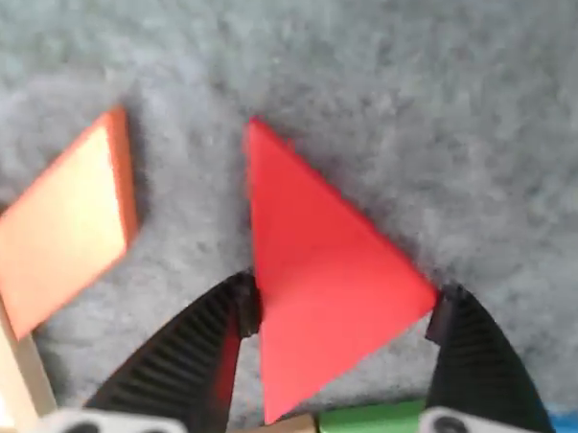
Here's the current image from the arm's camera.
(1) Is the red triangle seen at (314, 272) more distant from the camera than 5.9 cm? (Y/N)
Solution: Y
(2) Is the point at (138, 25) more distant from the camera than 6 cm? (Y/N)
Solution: Y
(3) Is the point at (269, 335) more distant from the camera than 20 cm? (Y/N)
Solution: N
